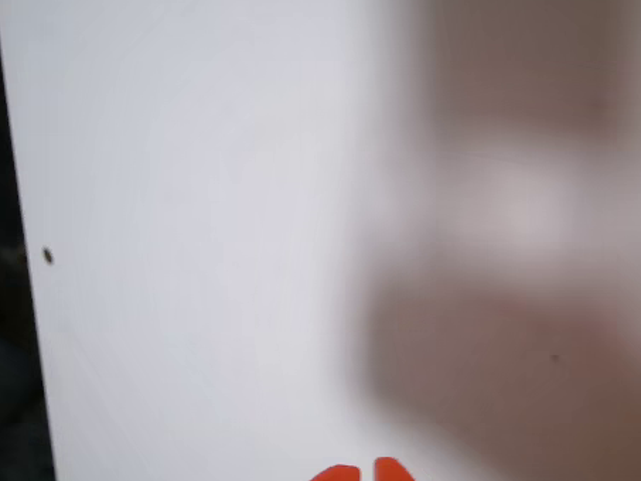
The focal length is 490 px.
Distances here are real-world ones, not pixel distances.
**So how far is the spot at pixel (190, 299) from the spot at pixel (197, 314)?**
7 mm

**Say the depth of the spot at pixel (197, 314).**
202 mm

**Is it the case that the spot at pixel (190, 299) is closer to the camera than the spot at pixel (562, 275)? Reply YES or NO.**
NO

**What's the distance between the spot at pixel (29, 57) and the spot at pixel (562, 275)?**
230 mm

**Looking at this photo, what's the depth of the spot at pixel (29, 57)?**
219 mm

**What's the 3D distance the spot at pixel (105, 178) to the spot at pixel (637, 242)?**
195 mm

